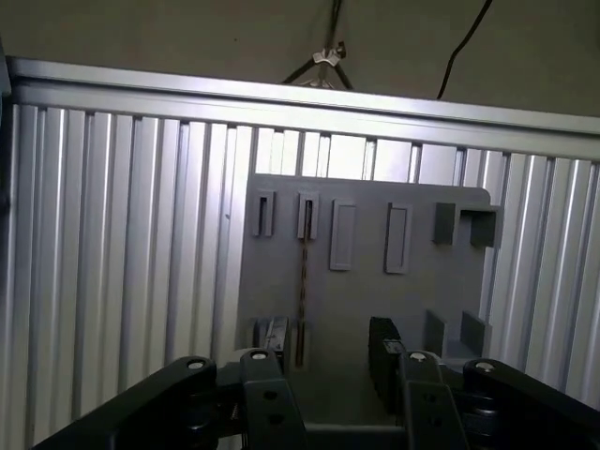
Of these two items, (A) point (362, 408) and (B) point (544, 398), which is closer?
(B) point (544, 398)

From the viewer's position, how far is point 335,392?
0.32 metres

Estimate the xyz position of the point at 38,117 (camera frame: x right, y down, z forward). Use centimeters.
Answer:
(-21.9, -9.3, 30.7)

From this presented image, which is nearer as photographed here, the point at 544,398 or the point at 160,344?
the point at 544,398

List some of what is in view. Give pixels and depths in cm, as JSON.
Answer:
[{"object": "tray", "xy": [366, 300], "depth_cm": 31.7}, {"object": "ram", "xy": [302, 282], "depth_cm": 31.2}]

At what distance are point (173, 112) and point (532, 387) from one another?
303mm

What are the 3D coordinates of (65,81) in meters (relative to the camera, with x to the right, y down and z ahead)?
(-0.195, -0.123, 0.303)

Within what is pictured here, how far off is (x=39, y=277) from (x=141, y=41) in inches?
36.83

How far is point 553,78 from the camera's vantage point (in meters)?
1.06

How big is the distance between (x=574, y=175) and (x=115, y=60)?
112.2 cm

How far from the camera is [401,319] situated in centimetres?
31.9

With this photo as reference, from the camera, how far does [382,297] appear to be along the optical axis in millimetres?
317

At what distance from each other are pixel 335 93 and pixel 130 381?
306 millimetres

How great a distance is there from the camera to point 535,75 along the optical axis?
1057 millimetres

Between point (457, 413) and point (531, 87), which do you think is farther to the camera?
point (531, 87)

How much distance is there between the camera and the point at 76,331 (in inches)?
12.64

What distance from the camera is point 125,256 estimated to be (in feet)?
1.04

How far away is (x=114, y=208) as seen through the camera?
1.027 ft
